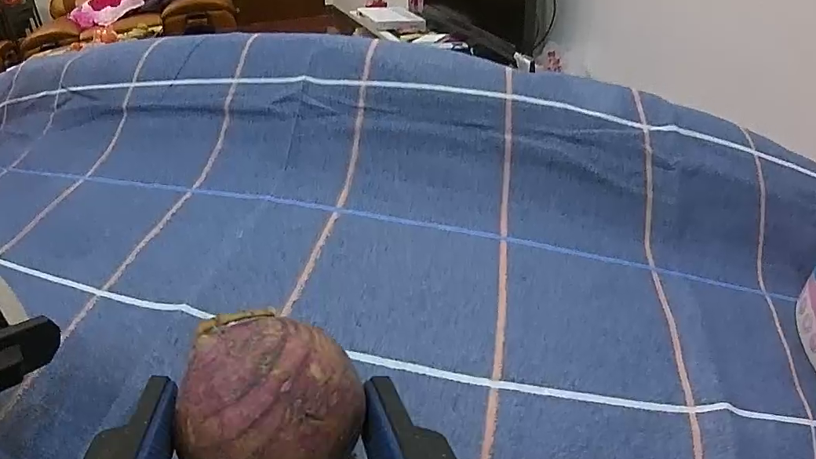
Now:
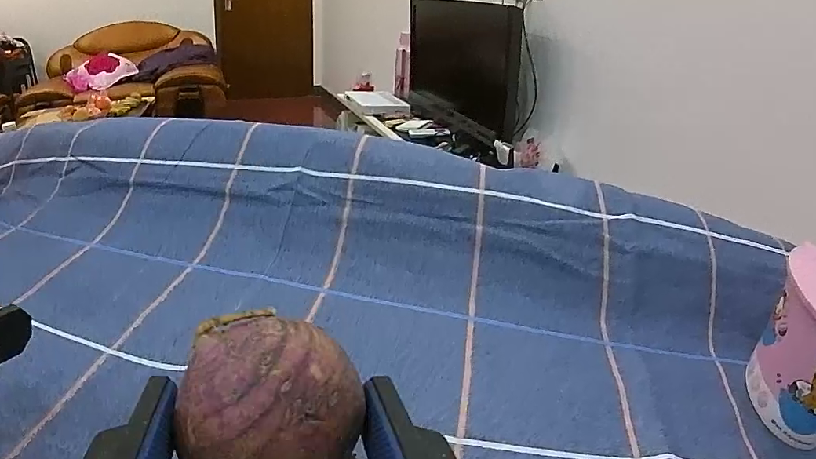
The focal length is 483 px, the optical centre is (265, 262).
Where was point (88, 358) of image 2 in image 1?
[76, 302]
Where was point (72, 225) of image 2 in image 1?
[65, 160]
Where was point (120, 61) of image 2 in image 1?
out of view
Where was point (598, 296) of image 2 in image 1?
[641, 216]
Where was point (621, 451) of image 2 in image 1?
[674, 398]
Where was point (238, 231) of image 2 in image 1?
[240, 149]
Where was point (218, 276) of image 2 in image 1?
[220, 200]
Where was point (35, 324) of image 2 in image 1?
[23, 270]
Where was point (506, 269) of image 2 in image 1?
[540, 183]
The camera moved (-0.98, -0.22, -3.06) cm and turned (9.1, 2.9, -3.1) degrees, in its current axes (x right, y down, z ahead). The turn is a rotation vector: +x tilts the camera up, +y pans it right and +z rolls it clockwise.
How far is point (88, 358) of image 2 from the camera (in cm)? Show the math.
Same point in image 1: (76, 302)
Lens distortion: too large to triangulate
Depth ≈ 23.9 cm
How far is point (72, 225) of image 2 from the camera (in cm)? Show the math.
Same point in image 1: (65, 160)
Lens distortion: too large to triangulate
Depth ≈ 37.1 cm
